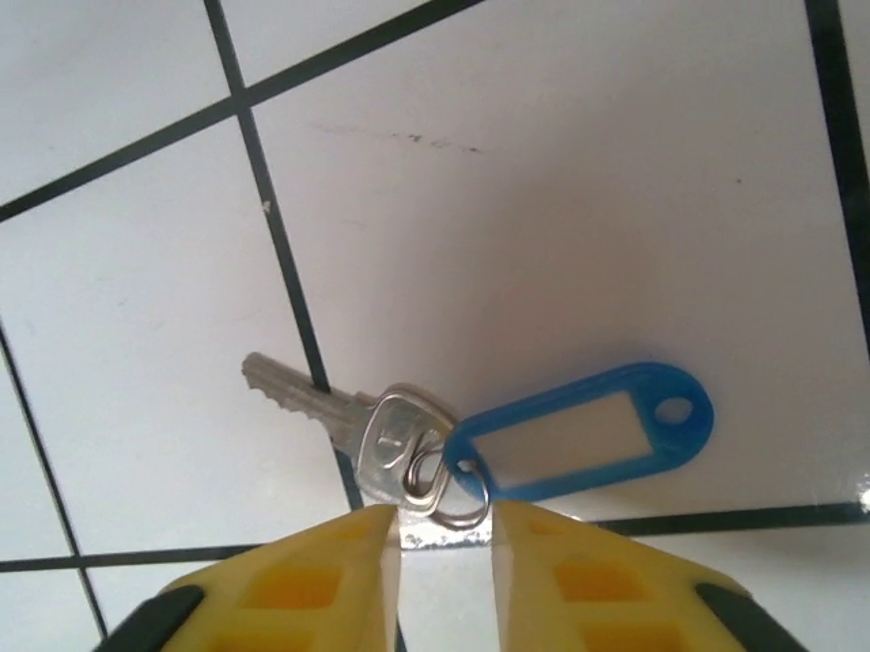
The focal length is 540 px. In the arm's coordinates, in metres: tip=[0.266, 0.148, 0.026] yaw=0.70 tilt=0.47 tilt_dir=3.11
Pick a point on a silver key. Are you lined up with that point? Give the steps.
Silver key: pixel (378, 433)
Where the gripper would land: (475, 488)
Offset right in the image: about -0.021 m
Offset up in the image: about 0.010 m
Image right, in the arm's axes = (cos(yaw), sin(yaw)) = (cos(0.70), sin(0.70)) = (0.765, 0.644)
Image up, in the arm's axes = (-sin(yaw), cos(yaw)) = (-0.644, 0.765)
Move = offset right * image right + offset up * image up = -0.021 * (0.765, 0.644) + 0.010 * (-0.644, 0.765) = (-0.023, -0.006) m
Target = tip + move = (0.266, 0.148) + (-0.023, -0.006) = (0.243, 0.142) m
Length of the move = sqrt((-0.023)^2 + (-0.006)^2) = 0.024 m
Lined up (within 0.02 m)? 0.024 >= 0.02, so no
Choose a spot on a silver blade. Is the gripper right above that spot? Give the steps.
Silver blade: pixel (340, 410)
Where the gripper would land: (475, 488)
Offset right in the image: about -0.030 m
Offset up in the image: about 0.014 m
Image right, in the arm's axes = (cos(yaw), sin(yaw)) = (cos(0.70), sin(0.70)) = (0.765, 0.644)
Image up, in the arm's axes = (-sin(yaw), cos(yaw)) = (-0.644, 0.765)
Move = offset right * image right + offset up * image up = -0.030 * (0.765, 0.644) + 0.014 * (-0.644, 0.765) = (-0.032, -0.009) m
Target = tip + move = (0.266, 0.148) + (-0.032, -0.009) = (0.234, 0.139) m
Length of the move = sqrt((-0.032)^2 + (-0.009)^2) = 0.033 m
Lined up (within 0.02 m)? 0.033 >= 0.02, so no
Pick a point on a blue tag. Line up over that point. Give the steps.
Blue tag: pixel (630, 421)
Where the gripper would land: (475, 488)
Offset right in the image: about 0.029 m
Offset up in the image: about 0.017 m
Image right, in the arm's axes = (cos(yaw), sin(yaw)) = (cos(0.70), sin(0.70)) = (0.765, 0.644)
Image up, in the arm's axes = (-sin(yaw), cos(yaw)) = (-0.644, 0.765)
Move = offset right * image right + offset up * image up = 0.029 * (0.765, 0.644) + 0.017 * (-0.644, 0.765) = (0.011, 0.032) m
Target = tip + move = (0.266, 0.148) + (0.011, 0.032) = (0.277, 0.180) m
Length of the move = sqrt(0.011^2 + 0.032^2) = 0.034 m
Lined up already (within 0.02 m)? 0.034 >= 0.02, so no
